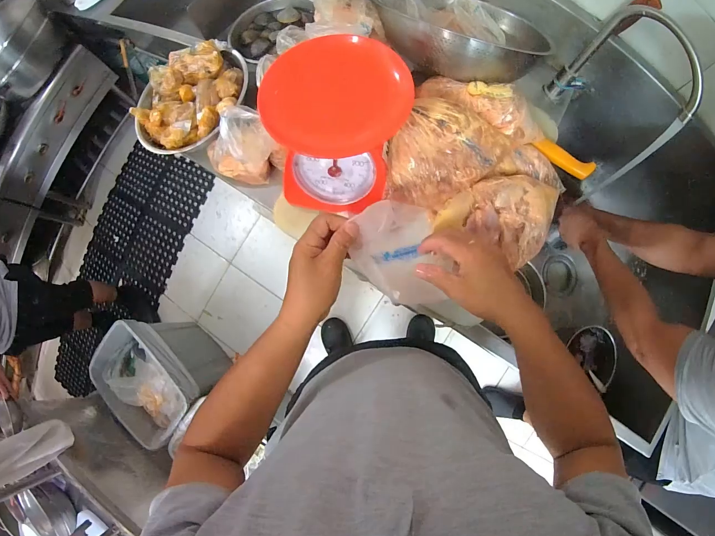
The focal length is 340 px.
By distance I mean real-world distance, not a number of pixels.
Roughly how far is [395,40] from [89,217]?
1.73 m

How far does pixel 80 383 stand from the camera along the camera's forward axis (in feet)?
4.44

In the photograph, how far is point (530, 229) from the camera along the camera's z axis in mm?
406

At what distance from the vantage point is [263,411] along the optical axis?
13.22 inches

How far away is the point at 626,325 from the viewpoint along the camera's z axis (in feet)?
1.41

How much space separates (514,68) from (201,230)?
1352mm

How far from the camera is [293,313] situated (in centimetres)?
34.1

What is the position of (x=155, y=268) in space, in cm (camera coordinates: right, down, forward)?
(-92.4, -0.4, 136.2)

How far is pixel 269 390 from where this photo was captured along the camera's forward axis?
13.09 inches

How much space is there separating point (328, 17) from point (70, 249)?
1.81 metres

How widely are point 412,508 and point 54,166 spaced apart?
1664 millimetres

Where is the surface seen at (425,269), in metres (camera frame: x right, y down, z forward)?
(0.073, 0.001, 0.361)

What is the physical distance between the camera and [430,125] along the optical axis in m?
0.40

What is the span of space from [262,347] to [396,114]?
27.8 centimetres

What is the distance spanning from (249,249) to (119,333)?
632mm

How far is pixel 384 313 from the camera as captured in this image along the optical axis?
135.2 cm

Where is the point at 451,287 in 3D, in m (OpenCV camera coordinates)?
(0.099, 0.020, 0.347)

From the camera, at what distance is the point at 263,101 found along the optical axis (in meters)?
0.33
